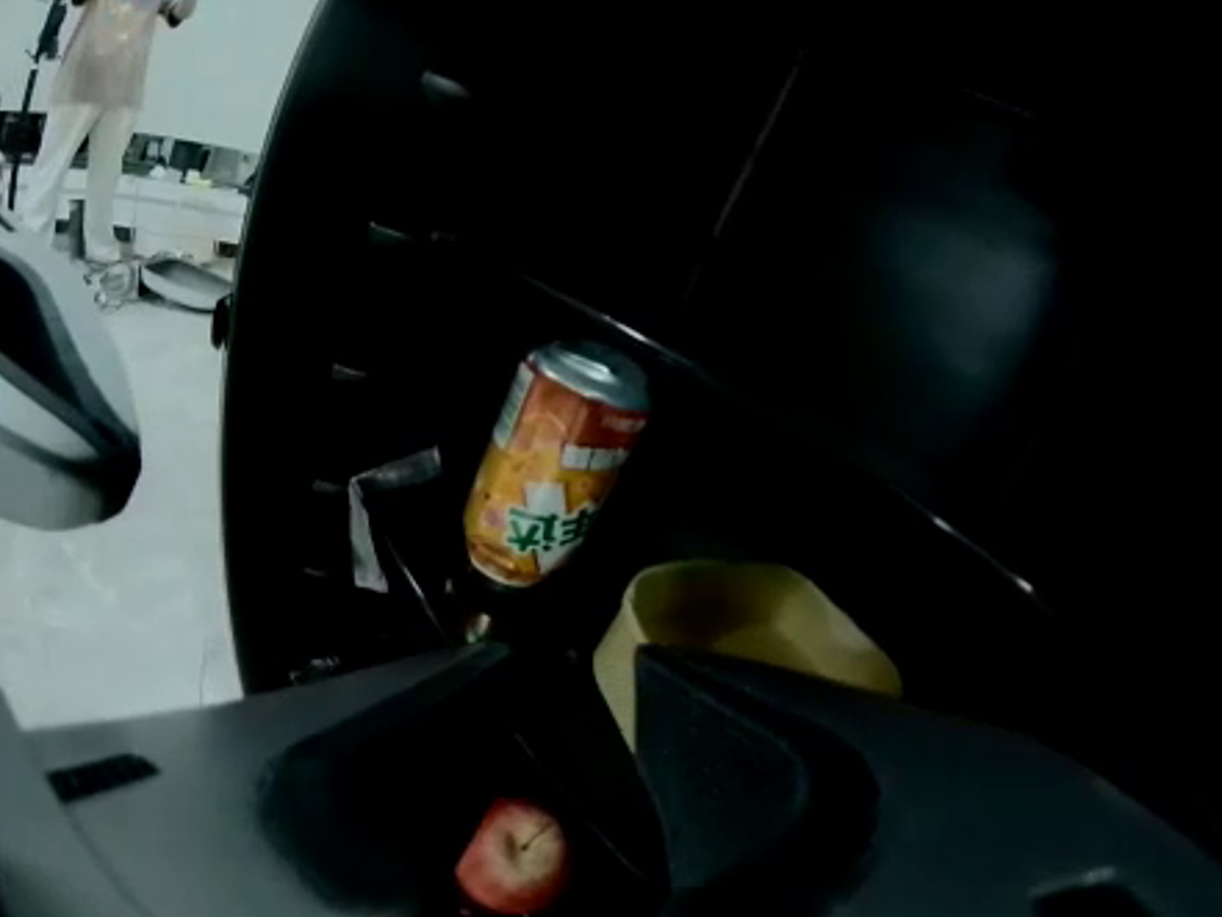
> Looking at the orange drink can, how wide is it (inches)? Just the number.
2
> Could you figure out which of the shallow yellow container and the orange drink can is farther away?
shallow yellow container
